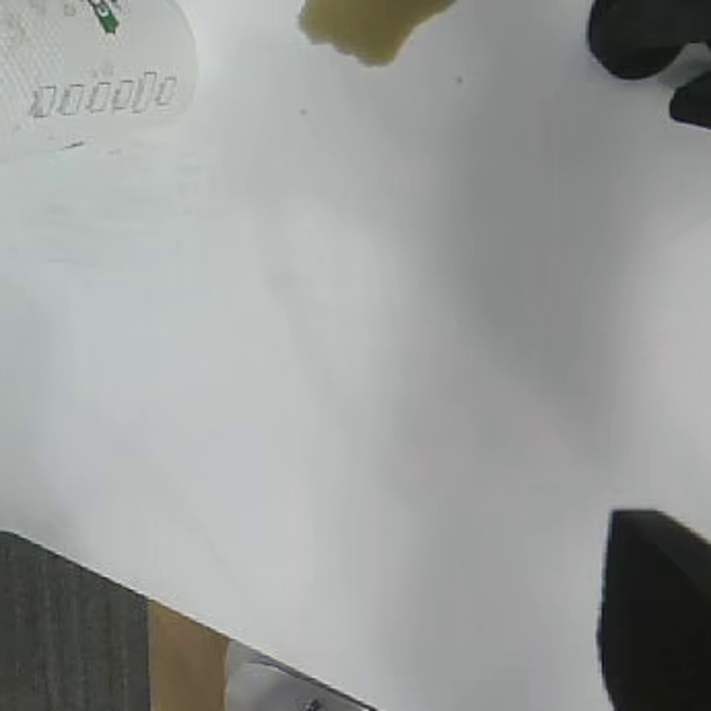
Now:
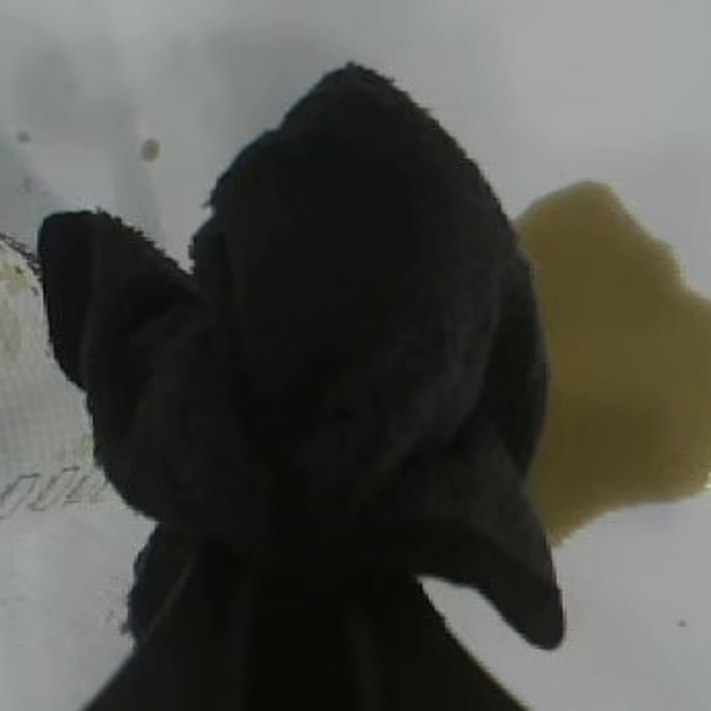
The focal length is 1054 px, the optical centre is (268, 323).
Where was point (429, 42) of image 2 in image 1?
out of view
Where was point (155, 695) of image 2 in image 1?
on the gripper
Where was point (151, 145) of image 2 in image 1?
out of view
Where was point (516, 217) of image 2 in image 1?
out of view
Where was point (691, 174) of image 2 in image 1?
out of view
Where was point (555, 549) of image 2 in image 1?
[395, 61]
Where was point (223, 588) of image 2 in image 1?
on the gripper
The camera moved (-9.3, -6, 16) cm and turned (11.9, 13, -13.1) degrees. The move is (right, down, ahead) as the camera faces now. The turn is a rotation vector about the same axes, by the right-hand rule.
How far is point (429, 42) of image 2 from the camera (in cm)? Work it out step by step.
Match in image 1: out of view, so can't triangulate
Depth ≈ 25.5 cm
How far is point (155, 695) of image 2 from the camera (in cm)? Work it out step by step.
Match in image 1: it moves with the camera, so can't triangulate
Depth ≈ 8.2 cm
